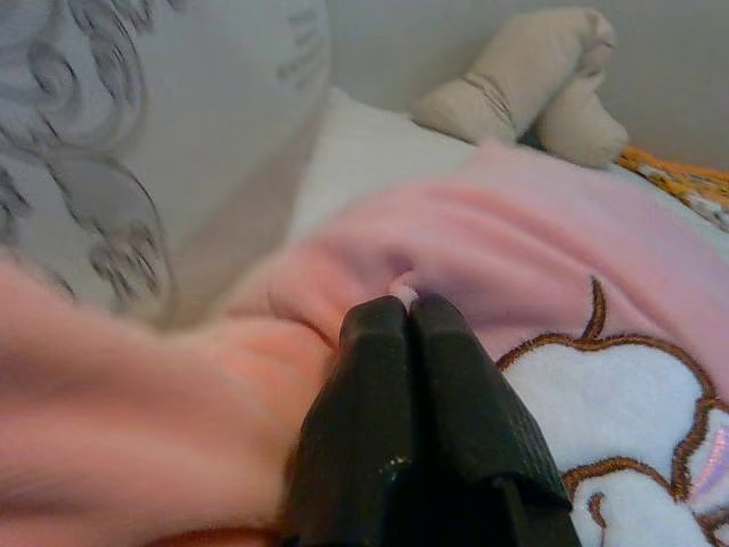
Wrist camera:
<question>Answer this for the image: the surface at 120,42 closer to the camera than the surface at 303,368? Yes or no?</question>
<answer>no</answer>
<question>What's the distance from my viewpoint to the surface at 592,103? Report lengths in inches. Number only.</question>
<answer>39.1</answer>
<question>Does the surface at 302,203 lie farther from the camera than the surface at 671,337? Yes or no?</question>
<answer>yes</answer>
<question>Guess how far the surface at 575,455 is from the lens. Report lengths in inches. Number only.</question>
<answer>3.5</answer>
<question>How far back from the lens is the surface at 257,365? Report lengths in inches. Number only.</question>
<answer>3.8</answer>
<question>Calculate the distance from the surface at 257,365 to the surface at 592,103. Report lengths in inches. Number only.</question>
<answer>43.1</answer>
